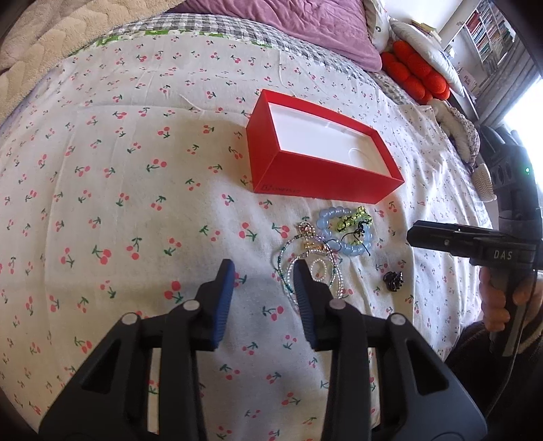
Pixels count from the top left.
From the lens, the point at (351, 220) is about 216 mm away.
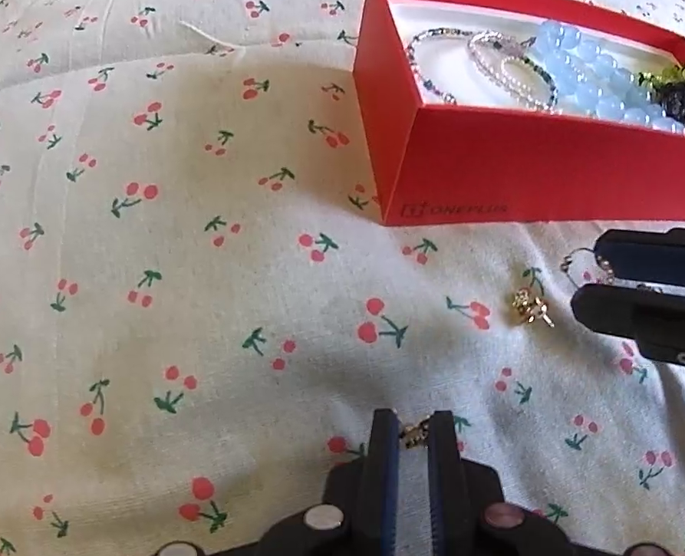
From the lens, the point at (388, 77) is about 146 mm away.
